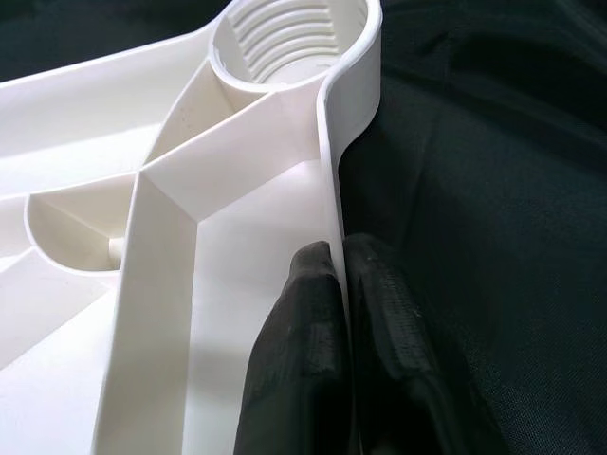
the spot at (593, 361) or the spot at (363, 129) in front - the spot at (593, 361)
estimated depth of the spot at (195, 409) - 0.114 meters
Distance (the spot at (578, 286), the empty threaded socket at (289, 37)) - 0.130 meters
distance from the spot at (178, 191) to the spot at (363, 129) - 0.069 meters
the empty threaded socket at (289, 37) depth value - 0.152 meters
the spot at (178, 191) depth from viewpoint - 0.137 meters
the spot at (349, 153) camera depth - 0.128 meters
